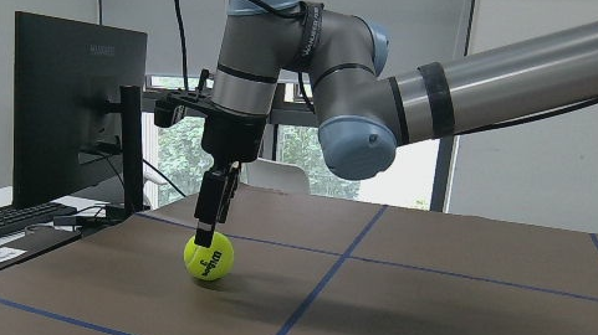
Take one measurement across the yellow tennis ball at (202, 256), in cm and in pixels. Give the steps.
True span ≈ 6.5 cm
Endpoints: (184, 256), (233, 256)
Span in the image = 233 − 184 = 49 px
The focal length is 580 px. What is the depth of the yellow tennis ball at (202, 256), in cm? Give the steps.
Depth = focal length × true span / span in the image = 580 × 6.5 / 49 = 76.9 cm
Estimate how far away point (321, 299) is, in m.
0.74
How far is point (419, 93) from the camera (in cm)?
58.6
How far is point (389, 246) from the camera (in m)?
0.98
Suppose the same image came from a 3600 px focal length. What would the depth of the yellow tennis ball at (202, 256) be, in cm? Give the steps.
Depth = focal length × true span / span in the image = 3600 × 6.5 / 49 = 477.6 cm
